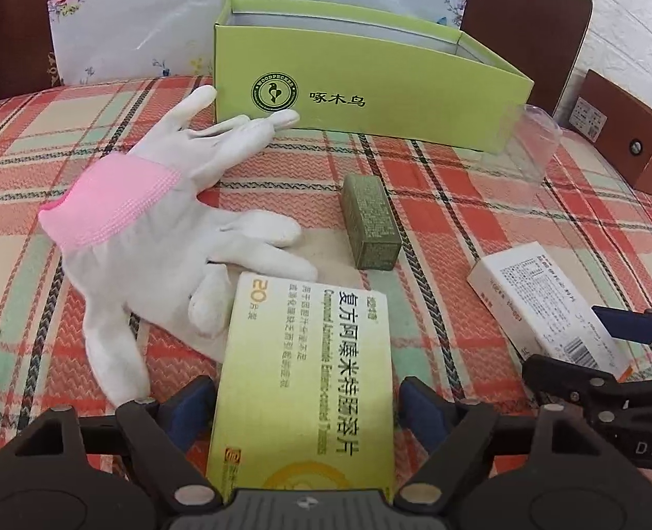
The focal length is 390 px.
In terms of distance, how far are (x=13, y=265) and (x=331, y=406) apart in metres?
0.200

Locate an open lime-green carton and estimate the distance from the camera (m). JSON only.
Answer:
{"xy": [363, 90], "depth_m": 0.290}

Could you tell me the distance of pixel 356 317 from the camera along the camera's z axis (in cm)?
15.3

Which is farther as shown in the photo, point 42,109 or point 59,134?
point 42,109

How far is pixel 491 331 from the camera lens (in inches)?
8.02

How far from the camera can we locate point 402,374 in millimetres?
174

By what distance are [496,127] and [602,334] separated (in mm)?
223

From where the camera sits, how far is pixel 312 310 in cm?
15.2

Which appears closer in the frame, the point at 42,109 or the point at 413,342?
the point at 413,342

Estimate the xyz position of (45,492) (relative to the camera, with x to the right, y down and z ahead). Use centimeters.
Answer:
(-5.0, 4.0, 4.6)

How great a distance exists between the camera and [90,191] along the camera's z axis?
17.1 centimetres

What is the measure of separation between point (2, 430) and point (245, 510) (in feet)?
0.485

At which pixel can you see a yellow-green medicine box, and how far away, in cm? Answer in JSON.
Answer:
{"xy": [306, 384], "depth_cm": 12.9}

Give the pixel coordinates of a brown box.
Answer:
(642, 146)

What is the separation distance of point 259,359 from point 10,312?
147 millimetres

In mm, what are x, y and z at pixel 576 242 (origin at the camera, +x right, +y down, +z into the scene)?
(226, -24, 292)

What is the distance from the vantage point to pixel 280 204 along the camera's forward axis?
243 millimetres

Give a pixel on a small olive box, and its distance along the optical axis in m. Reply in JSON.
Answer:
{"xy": [371, 221], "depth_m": 0.211}

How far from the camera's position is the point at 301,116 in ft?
0.986

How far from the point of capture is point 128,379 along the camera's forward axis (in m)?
0.135

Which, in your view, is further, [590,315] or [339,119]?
[339,119]
